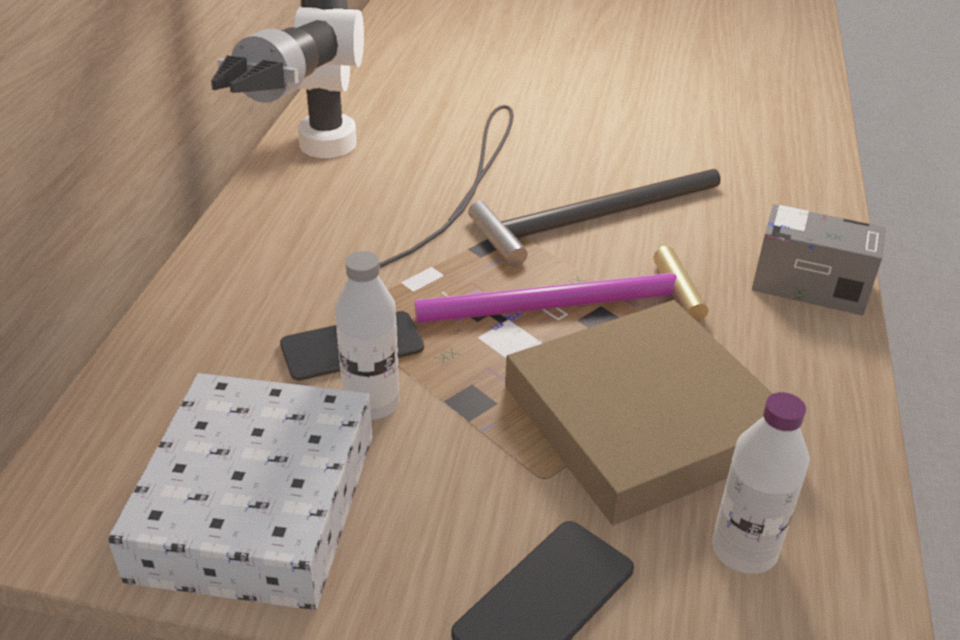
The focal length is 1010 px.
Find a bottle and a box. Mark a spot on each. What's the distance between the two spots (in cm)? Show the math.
Bottle: pixel (368, 335), depth ≈ 92.1 cm
Box: pixel (638, 407), depth ≈ 94.4 cm
Gap across the image ≈ 25.9 cm
Depth gap = 94.4 - 92.1 = 2.3 cm
Total distance = √(gap across the image² + depth gap²) = √(25.9² + 2.3²) = 26.0 cm
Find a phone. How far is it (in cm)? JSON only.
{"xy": [549, 590], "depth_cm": 82.8}
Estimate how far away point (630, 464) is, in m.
0.89
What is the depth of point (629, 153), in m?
1.40
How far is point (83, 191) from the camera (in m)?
1.11
